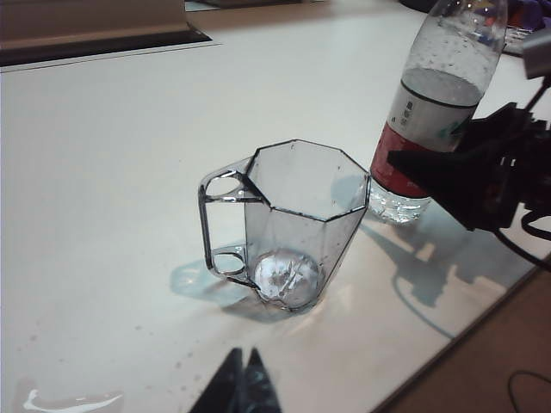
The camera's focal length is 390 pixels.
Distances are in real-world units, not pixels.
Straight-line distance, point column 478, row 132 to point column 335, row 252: 0.174 metres.
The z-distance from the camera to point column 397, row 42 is 0.782 metres.
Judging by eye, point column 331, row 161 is 0.269 metres from the camera.
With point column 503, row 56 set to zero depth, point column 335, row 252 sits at -0.561 metres.
